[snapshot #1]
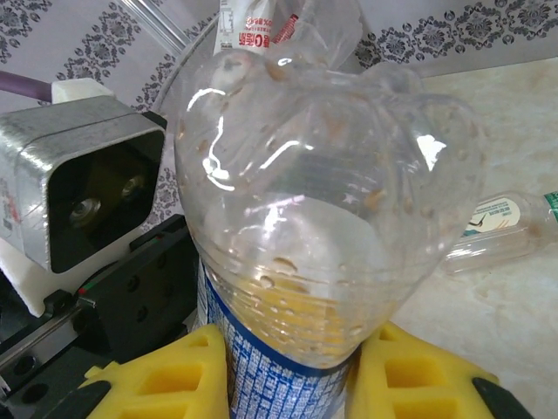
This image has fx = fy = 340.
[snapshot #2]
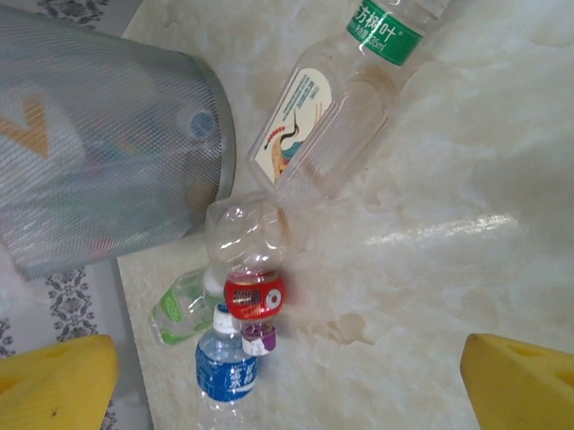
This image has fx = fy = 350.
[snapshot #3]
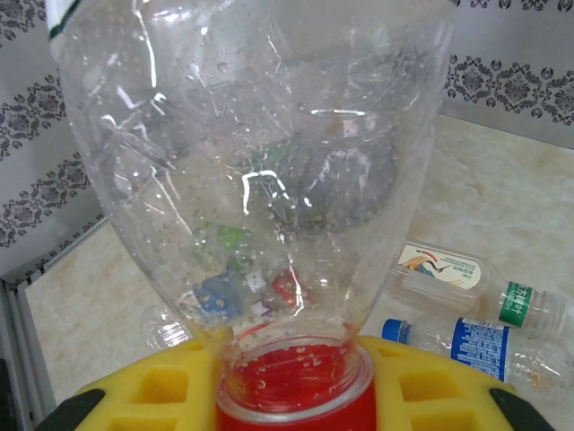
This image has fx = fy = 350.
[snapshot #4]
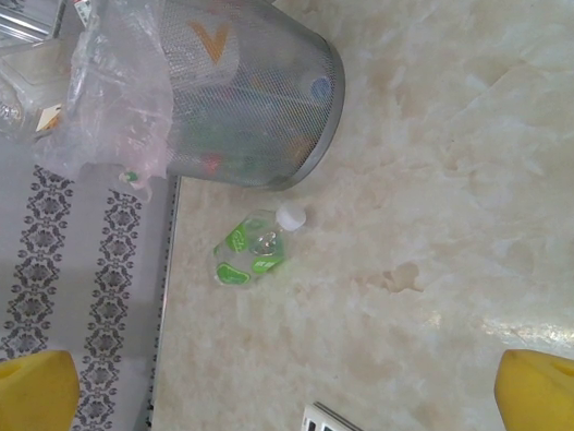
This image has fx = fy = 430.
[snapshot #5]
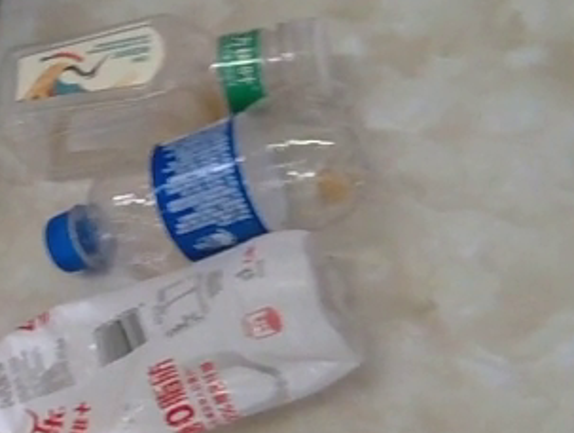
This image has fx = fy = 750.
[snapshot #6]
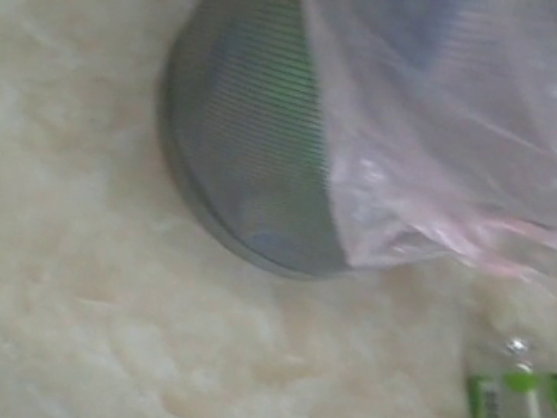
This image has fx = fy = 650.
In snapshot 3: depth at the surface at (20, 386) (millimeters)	508
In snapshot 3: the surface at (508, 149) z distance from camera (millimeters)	486
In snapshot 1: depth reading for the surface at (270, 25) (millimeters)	368
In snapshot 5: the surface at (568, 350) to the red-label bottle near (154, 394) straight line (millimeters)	166
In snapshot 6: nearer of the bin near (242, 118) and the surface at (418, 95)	surface at (418, 95)
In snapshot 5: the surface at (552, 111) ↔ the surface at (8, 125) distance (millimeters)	253
